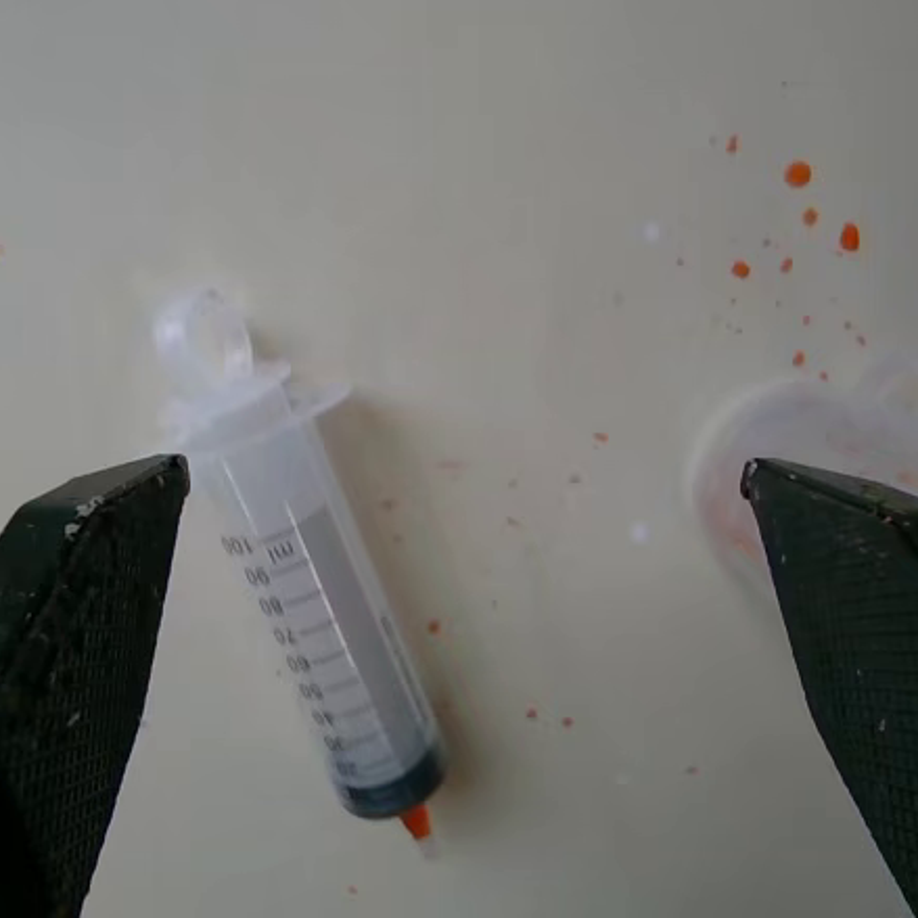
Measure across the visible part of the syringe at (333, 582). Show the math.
Physical size: about 15.7 cm
Edge pixels: (196, 293), (433, 792)
Size in the image = sqrt((433 - 196)^2 + (792 - 293)^2) = 552 px
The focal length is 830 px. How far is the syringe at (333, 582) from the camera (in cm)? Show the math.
Depth = focal length * physical size / size in the image = 830 * 15.7 / 552 = 23.6 cm
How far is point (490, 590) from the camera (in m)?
0.252
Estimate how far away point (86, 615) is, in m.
0.072
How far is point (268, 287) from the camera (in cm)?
21.2
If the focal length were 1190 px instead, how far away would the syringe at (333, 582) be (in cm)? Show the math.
Depth = focal length * physical size / size in the image = 1190 * 15.7 / 552 = 33.8 cm
